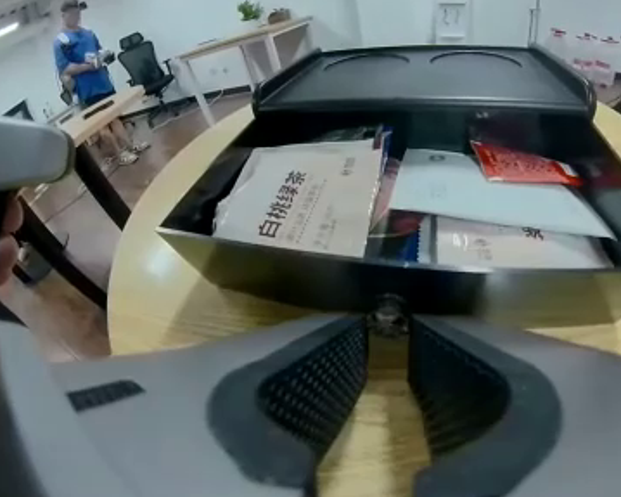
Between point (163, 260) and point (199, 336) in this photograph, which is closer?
point (199, 336)

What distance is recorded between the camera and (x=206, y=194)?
155mm

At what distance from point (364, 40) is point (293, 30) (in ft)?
2.774

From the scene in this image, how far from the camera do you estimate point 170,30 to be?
2.559m

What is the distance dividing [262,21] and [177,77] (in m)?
1.515

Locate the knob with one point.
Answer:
(386,312)

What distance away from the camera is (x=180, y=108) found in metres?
3.135

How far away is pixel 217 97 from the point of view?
302.8 cm

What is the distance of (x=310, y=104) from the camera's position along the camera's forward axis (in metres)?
0.161

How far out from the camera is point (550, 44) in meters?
1.193

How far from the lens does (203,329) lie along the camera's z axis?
16.1cm

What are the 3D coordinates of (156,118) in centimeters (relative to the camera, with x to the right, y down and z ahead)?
(-217.3, -160.3, 317.9)

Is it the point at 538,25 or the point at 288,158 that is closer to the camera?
the point at 288,158

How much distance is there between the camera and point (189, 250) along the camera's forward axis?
0.145 meters

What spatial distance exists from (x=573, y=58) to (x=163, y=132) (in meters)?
4.349

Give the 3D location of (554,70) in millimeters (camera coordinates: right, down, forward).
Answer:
(165, -118, 100)

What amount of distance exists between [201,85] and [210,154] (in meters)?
3.599

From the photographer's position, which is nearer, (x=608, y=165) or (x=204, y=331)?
(x=608, y=165)
